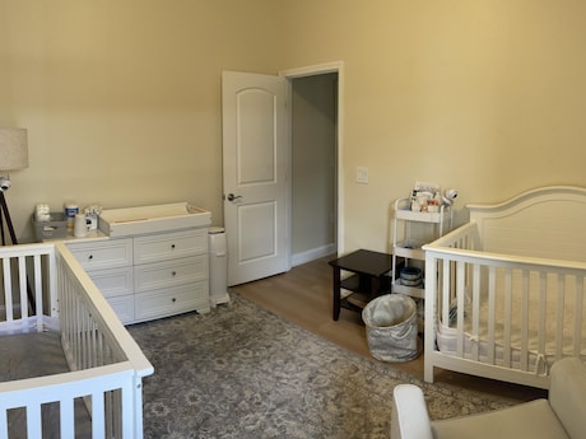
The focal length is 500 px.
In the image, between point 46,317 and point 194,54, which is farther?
point 194,54

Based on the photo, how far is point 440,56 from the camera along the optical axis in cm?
341

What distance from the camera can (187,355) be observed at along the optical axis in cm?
312

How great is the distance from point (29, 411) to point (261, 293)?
314 cm

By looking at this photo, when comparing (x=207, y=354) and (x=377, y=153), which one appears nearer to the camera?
(x=207, y=354)

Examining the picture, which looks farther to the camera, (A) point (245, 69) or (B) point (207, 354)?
(A) point (245, 69)

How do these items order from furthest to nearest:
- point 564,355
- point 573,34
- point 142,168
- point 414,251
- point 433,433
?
point 142,168 > point 414,251 > point 573,34 > point 564,355 > point 433,433

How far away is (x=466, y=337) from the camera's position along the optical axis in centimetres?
256

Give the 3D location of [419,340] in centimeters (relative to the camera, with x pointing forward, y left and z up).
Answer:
(325, -83, -80)

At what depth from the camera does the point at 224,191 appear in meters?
4.36

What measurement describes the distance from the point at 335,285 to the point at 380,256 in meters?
0.46

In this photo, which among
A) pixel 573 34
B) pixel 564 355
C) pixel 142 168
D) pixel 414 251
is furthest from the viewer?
pixel 142 168

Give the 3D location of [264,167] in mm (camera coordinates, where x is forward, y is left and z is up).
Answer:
(4569, 261, 478)

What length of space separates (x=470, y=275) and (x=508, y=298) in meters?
0.79

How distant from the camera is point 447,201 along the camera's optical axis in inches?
132

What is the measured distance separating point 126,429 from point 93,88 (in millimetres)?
3007

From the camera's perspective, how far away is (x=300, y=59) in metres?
4.45

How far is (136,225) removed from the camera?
348 cm

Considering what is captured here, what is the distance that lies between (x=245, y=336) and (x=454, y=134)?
199cm

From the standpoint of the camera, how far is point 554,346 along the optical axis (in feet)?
7.64

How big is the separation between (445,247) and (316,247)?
2.82 meters

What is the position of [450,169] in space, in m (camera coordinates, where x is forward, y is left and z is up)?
(3.45, -1.10, 0.35)

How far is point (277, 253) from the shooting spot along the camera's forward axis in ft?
15.7
